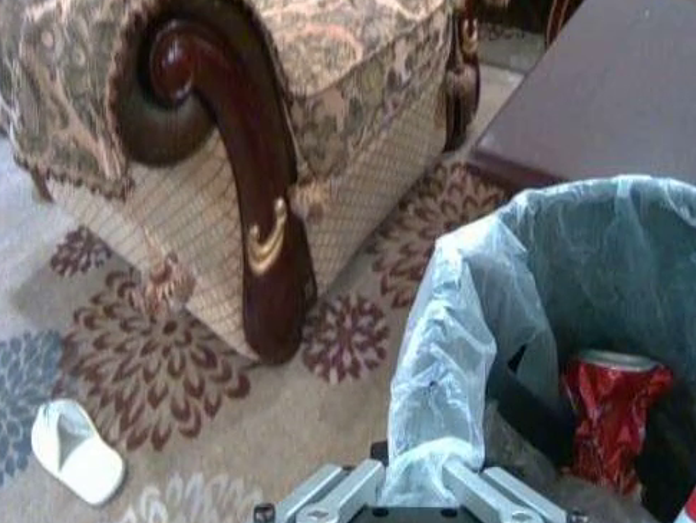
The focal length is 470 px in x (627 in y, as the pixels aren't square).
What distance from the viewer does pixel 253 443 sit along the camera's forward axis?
1048mm

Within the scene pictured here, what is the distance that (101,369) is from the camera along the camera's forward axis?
1.254 meters

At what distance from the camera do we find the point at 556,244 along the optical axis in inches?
10.29

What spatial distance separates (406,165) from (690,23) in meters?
0.732

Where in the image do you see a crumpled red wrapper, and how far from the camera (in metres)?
(612, 403), 0.268 metres

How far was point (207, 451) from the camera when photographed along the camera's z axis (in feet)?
3.454

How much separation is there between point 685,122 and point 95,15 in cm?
77.2

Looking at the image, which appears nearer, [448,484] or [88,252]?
[448,484]

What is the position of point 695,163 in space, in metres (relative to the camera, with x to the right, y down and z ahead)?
(0.394, -0.084, 0.503)

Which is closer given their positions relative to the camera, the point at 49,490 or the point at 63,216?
the point at 49,490

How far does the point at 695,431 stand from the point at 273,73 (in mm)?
776

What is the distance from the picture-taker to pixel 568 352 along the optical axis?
0.285 metres

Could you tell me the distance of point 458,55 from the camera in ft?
4.438

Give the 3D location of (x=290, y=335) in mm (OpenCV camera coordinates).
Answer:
(-137, 135, 1139)

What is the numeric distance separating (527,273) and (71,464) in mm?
1126

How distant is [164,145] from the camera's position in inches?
29.71

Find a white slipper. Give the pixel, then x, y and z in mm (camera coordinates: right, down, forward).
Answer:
(78, 450), at (-608, 321, 1074)

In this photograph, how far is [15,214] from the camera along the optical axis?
5.804 feet
